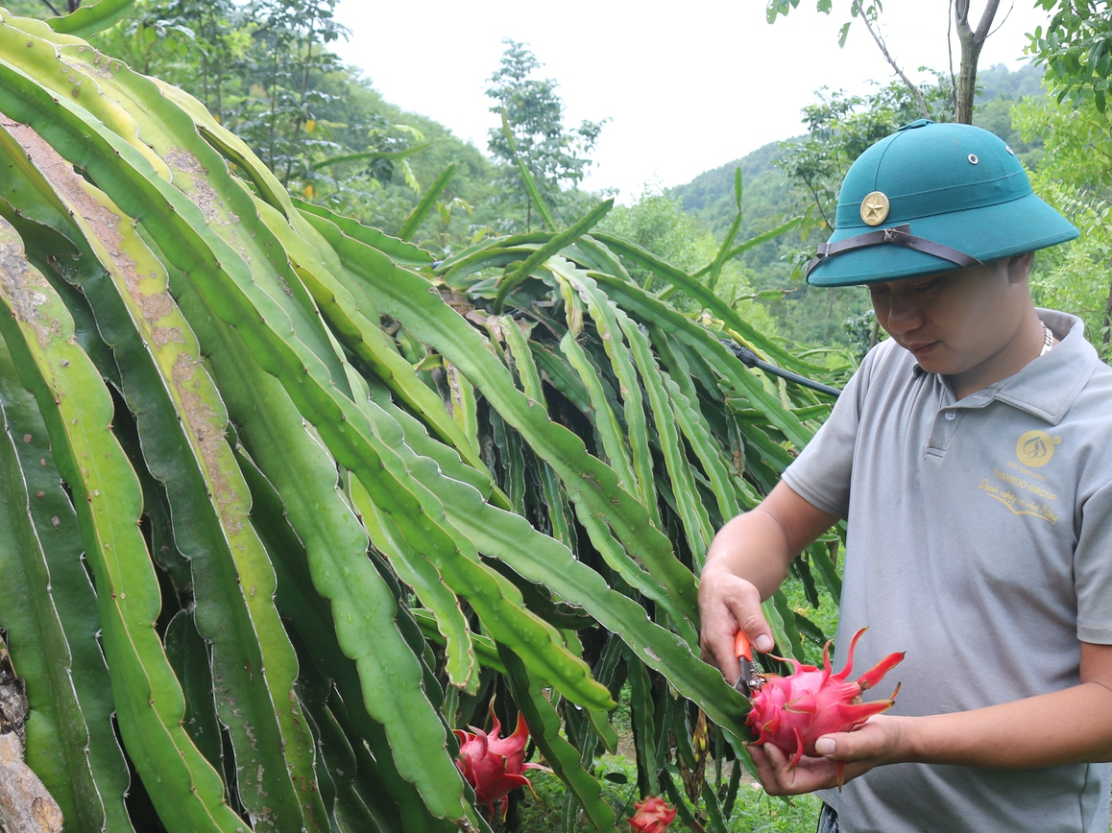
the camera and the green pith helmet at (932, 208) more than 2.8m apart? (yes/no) no
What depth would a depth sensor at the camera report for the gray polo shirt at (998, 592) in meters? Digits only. 1.6
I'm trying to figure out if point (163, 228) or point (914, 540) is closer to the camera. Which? point (163, 228)
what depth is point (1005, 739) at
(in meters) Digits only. 1.5
